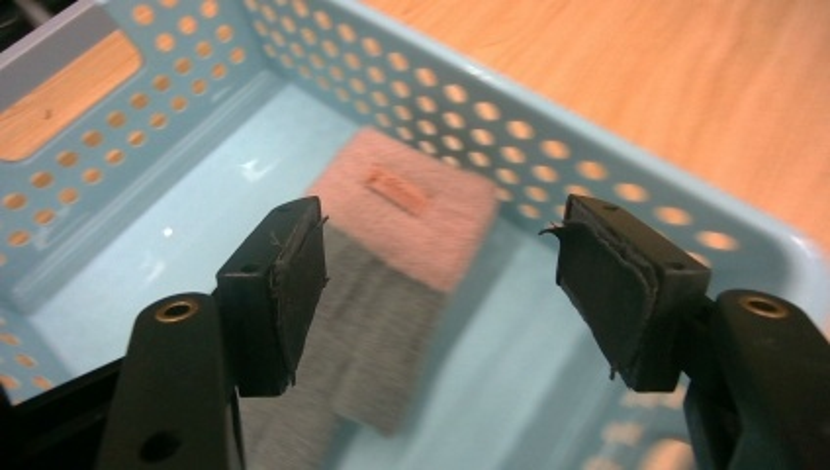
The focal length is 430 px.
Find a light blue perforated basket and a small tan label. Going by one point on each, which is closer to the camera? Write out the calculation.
Light blue perforated basket: pixel (267, 75), depth ≈ 26.6 cm
Small tan label: pixel (388, 183), depth ≈ 18.9 cm
Depths: 18.9 < 26.6
Closer: small tan label
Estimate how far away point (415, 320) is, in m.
0.180
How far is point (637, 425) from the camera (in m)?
0.140
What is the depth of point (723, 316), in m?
0.066
